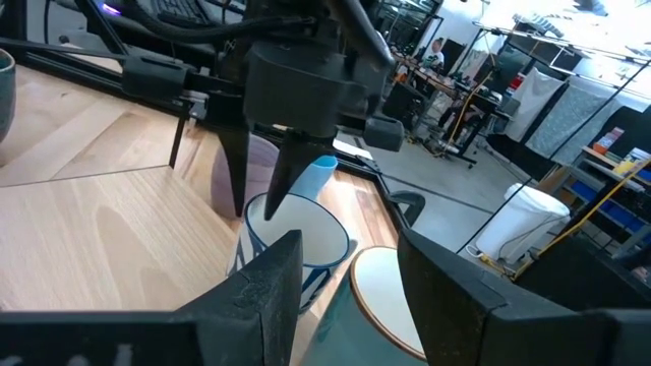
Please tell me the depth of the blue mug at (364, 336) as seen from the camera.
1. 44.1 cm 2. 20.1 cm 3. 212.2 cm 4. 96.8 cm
2
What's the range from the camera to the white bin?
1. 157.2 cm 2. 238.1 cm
2
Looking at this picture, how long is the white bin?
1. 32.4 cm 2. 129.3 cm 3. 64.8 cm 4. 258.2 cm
3
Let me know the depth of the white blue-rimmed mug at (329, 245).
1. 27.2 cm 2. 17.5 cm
1
